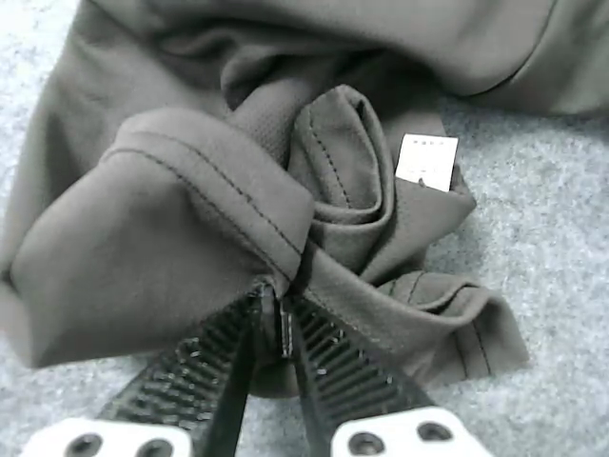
> Checking: how far is the spot at (558, 187) from my camera right now, in centimetres? Leave out the unit.
15.0
> How distant is the spot at (558, 187) from the spot at (248, 436), in centimetres? Leave out the unit.
13.5
> Range to the spot at (265, 119), in centimetres? Leave out the unit.
14.0
> Is it more than 30 cm from the camera to the spot at (586, 186)? Answer yes or no.
no
